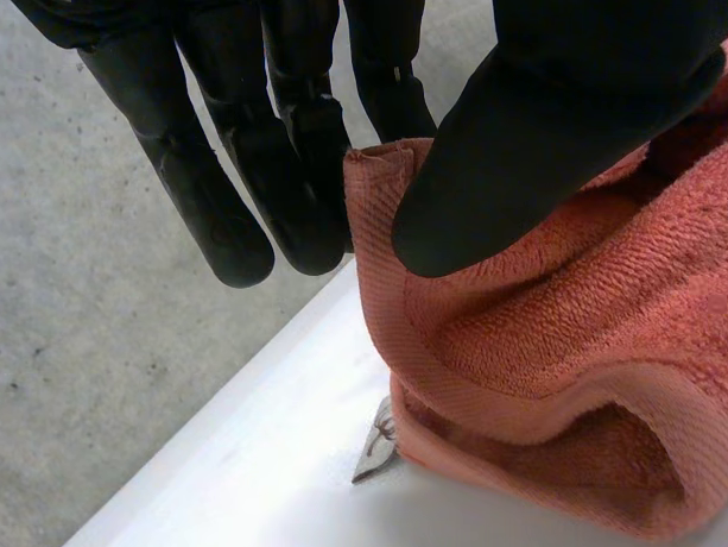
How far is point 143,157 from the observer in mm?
636

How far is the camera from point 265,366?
513mm

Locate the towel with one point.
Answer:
(556, 349)

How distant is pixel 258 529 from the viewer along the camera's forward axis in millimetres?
207

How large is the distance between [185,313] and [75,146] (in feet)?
0.82

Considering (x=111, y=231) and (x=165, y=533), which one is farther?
(x=111, y=231)

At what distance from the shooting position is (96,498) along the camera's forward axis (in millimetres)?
479

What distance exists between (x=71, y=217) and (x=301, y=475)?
0.49 m

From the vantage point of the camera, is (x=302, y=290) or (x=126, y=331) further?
(x=302, y=290)

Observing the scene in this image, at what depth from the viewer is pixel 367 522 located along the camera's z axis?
6.37 inches

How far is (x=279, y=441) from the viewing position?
285 mm

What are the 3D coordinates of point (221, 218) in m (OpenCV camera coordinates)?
(-0.037, -0.014, 0.123)

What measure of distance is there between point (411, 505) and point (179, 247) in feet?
1.81

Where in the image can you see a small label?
[377, 440]

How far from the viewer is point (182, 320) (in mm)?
597

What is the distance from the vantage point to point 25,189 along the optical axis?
53.4 centimetres

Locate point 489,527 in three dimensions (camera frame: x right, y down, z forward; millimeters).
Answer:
(36, 72, 131)

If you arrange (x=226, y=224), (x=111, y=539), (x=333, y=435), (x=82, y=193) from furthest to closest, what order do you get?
(x=82, y=193) > (x=111, y=539) > (x=333, y=435) > (x=226, y=224)

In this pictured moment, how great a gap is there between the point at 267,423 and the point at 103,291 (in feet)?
1.10
